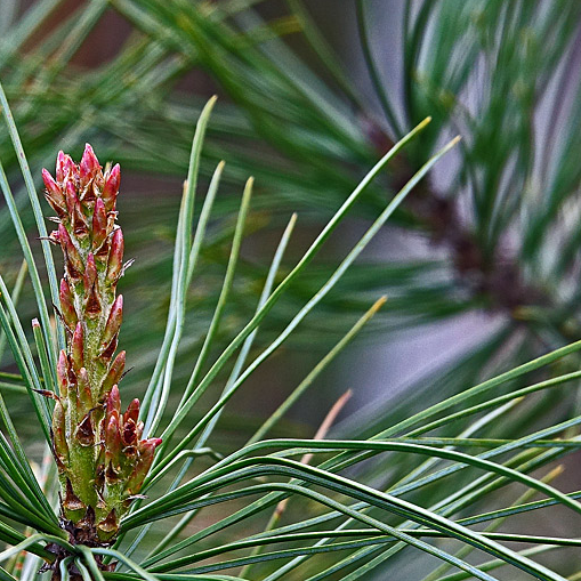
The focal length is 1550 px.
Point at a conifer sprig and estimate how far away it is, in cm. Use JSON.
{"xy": [93, 356], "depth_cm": 23.6}
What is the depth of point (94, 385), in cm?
23.7
